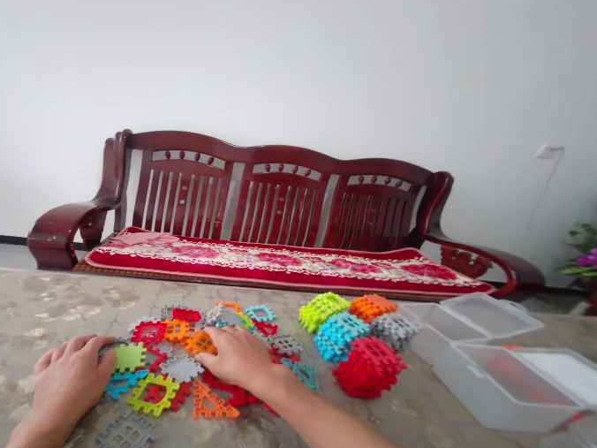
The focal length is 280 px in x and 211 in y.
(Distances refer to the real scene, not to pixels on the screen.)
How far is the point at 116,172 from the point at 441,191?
5.359 feet

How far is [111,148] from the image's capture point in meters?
1.10

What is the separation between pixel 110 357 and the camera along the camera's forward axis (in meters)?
0.33

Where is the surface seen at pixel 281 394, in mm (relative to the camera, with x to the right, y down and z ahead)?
(-20, 253, 306)

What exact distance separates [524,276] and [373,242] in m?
0.60

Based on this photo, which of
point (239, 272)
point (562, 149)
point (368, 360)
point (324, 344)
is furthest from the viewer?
point (562, 149)

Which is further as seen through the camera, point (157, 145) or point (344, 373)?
point (157, 145)

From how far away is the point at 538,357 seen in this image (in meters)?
0.55

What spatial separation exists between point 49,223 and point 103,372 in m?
0.72

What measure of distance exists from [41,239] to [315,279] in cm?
92.2

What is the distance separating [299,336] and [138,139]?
1220 mm

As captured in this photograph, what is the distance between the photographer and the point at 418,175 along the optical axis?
1.71m

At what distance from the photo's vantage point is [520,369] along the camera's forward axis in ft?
2.00

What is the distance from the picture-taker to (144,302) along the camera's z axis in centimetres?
49.8

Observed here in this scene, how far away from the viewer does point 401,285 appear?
3.966 ft

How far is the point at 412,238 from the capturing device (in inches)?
68.65

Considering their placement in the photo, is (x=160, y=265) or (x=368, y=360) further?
(x=160, y=265)

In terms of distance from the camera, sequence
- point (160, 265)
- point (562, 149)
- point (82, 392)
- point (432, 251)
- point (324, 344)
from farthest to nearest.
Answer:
1. point (562, 149)
2. point (432, 251)
3. point (160, 265)
4. point (324, 344)
5. point (82, 392)

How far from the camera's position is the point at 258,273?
99.0cm

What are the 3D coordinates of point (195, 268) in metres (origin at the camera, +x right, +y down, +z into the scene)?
(-0.356, 0.207, 0.905)

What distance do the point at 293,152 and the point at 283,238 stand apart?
57.4cm

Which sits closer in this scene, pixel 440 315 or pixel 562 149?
pixel 440 315

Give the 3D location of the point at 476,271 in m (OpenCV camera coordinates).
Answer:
(0.726, 0.273, 1.417)
